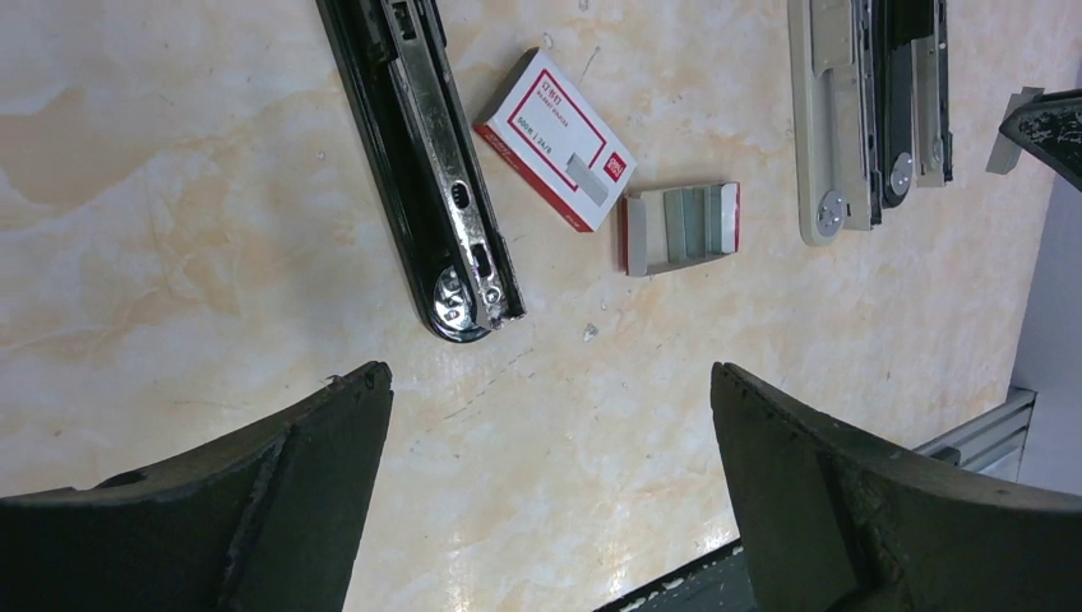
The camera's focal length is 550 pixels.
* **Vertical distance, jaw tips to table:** 86 mm
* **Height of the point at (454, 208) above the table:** 27 mm
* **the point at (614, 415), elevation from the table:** 0 mm
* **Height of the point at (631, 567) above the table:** 0 mm
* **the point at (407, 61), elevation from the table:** 26 mm
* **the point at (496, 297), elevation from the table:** 28 mm
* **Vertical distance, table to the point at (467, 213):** 27 mm
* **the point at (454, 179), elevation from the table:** 27 mm
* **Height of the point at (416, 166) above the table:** 19 mm
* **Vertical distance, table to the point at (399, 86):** 24 mm
